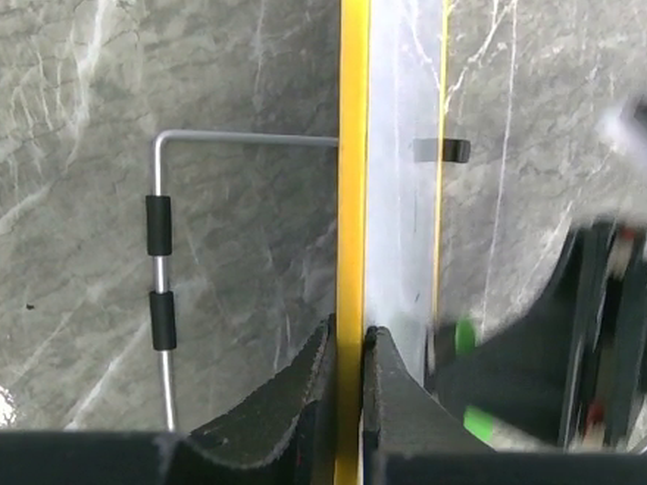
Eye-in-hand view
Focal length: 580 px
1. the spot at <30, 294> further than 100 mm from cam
Yep
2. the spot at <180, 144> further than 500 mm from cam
Nope
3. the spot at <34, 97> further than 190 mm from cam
Yep
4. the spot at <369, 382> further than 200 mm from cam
Nope
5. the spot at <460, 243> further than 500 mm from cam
Nope
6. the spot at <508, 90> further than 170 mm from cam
Yep
